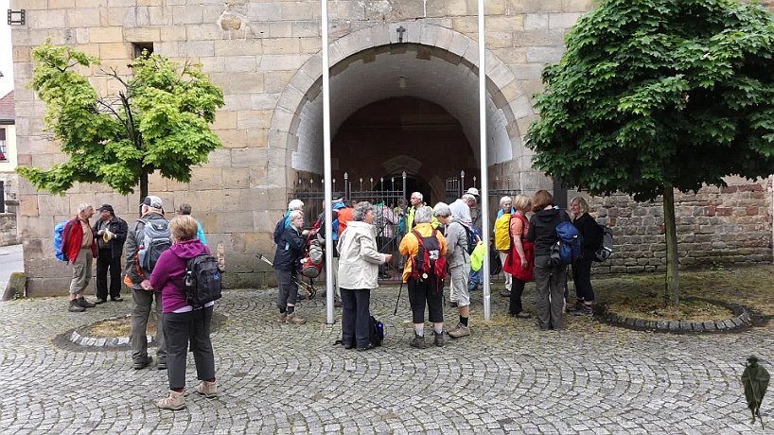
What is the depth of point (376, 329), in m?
5.934
